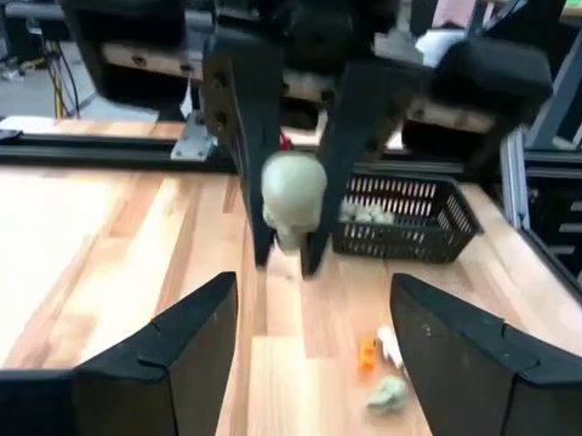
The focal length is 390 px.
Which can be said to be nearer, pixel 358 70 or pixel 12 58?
pixel 358 70

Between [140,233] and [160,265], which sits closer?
[160,265]

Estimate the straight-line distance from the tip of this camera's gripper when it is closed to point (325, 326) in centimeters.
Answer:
24.5

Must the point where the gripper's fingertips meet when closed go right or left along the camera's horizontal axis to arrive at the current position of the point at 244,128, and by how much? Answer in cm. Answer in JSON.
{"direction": "left", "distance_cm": 2.4}

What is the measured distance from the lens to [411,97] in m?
0.151

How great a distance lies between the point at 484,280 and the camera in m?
0.408

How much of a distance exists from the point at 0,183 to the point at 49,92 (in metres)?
3.287

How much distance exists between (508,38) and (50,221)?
570mm

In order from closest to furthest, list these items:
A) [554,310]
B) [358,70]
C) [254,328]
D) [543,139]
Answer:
[358,70] → [254,328] → [554,310] → [543,139]

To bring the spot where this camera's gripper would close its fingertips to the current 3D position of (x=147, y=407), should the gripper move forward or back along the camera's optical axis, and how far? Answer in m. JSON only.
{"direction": "back", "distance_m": 0.060}

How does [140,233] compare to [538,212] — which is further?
[538,212]

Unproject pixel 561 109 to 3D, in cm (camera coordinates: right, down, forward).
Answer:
(138.7, -55.6, 204.1)

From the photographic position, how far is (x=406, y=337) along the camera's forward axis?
3.75 inches

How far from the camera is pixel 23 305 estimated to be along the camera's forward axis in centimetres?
33.3

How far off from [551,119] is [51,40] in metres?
2.277

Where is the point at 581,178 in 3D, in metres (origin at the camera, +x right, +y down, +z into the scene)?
(0.425, -0.058, 0.584)

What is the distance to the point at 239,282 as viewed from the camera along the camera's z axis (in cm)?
37.8

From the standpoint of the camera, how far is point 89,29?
0.492ft

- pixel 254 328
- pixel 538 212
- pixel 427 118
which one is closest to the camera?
pixel 427 118

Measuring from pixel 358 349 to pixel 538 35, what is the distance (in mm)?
423

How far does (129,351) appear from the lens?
6.2 centimetres

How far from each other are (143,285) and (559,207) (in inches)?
23.28

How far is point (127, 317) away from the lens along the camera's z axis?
332 mm

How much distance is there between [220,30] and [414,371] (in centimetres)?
13.0

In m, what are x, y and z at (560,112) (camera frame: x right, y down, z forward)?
(1.389, -0.547, 2.051)

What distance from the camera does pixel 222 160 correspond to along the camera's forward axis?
1.788 feet

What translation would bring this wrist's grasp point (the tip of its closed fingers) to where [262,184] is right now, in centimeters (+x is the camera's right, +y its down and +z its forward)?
(-1.6, -3.1, 1.8)
